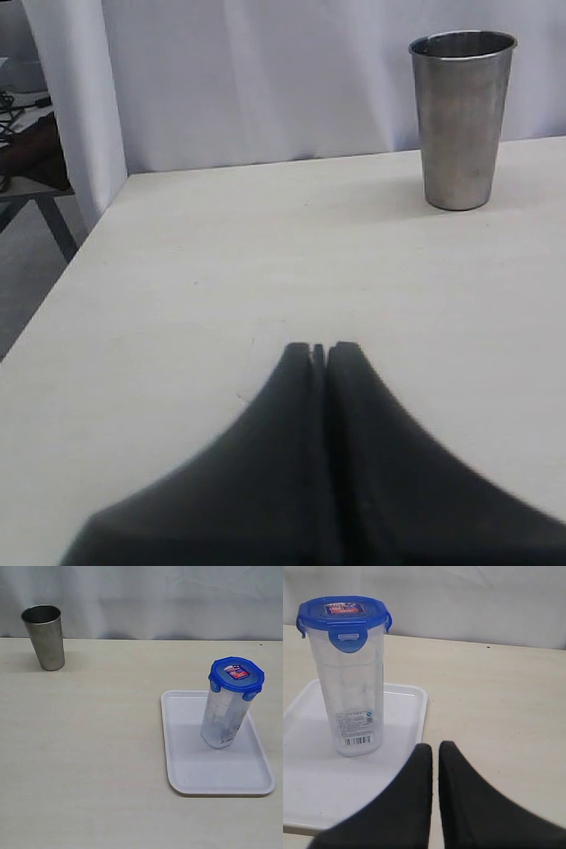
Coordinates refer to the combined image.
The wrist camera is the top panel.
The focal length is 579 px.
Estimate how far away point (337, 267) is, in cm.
49.5
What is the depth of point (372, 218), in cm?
55.8
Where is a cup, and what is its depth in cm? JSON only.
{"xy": [461, 118], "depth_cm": 49.0}
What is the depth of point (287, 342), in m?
0.418
